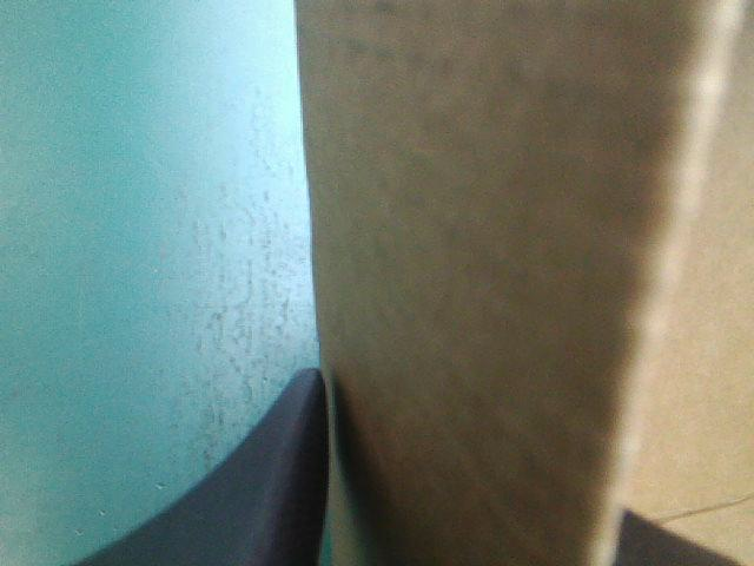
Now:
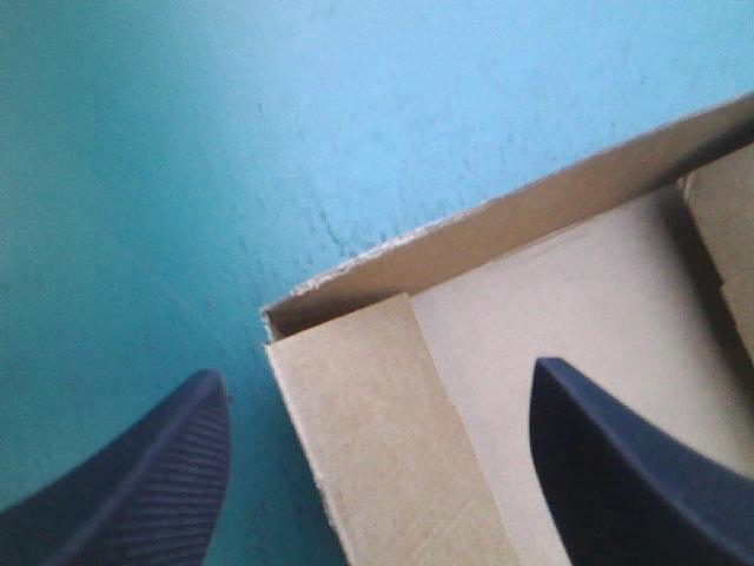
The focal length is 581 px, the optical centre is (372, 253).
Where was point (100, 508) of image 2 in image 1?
on the gripper
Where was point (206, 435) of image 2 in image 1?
on the gripper
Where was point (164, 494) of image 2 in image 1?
on the gripper
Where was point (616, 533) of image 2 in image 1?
on the gripper
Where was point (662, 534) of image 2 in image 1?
on the gripper
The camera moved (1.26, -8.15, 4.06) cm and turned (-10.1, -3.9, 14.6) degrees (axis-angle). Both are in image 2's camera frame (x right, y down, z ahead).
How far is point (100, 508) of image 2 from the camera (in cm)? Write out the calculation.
Match in image 1: it moves with the camera, so can't triangulate
Depth by eye ~ 7.2 cm
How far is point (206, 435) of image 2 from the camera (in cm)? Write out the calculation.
Match in image 1: it moves with the camera, so can't triangulate
Depth by eye ~ 10.4 cm
